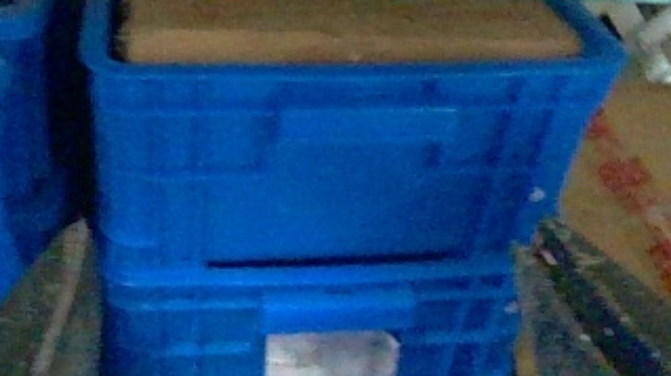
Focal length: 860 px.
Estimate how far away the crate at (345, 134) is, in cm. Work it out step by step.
True size ≈ 30.5 cm
Edges: (94, 121), (578, 147)
Apparent size = √((578 - 94)² + (147 - 121)²) = 485 px
Distance = focal length · true size / apparent size = 860 · 30.5 / 485 = 54.1 cm
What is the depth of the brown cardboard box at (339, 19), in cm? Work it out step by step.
True size ≈ 28.2 cm
Edges: (125, 19), (560, 19)
Apparent size = 560 - 125 = 435 px
Distance = focal length · true size / apparent size = 860 · 28.2 / 435 = 55.8 cm
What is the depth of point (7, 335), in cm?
8.0
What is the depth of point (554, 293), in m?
0.089
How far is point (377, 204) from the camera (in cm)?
54.8
